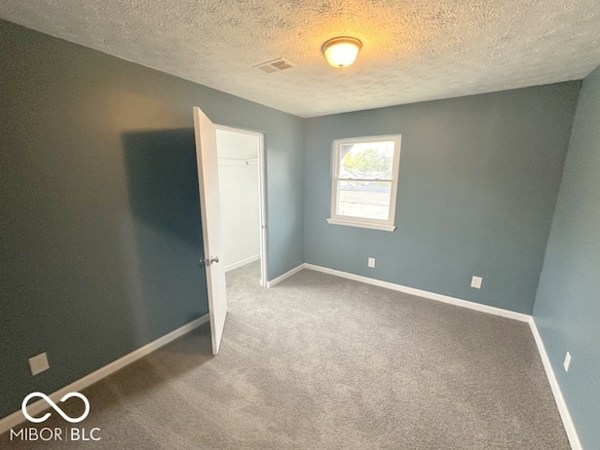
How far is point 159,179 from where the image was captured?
2.07 meters

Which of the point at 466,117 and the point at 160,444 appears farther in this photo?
the point at 466,117

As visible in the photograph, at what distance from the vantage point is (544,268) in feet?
7.80

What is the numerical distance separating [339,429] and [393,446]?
31 cm

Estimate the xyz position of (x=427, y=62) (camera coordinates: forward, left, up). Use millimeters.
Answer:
(1808, -905, 1153)

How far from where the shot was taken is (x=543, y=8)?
1.19m

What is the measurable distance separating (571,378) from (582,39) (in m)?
2.03

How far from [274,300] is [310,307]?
466 millimetres

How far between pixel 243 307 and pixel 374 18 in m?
2.79

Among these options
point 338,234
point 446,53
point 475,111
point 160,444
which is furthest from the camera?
point 338,234

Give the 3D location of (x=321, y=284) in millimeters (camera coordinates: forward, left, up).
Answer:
(3494, -305, -840)

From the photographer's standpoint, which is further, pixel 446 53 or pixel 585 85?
pixel 585 85

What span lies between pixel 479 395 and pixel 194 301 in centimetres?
247

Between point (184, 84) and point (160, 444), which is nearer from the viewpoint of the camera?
point (160, 444)

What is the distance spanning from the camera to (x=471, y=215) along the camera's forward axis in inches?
108

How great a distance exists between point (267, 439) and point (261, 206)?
2.33 meters

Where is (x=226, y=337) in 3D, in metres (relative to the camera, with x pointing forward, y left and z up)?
(2.36, 0.70, -1.07)

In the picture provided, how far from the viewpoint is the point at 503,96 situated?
7.99 feet

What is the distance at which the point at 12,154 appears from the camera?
1.38m

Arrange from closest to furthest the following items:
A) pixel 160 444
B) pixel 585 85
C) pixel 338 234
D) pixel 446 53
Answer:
pixel 160 444, pixel 446 53, pixel 585 85, pixel 338 234

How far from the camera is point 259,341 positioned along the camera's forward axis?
2.31 meters

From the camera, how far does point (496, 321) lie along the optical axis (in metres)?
2.62

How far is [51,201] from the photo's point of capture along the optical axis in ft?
5.03
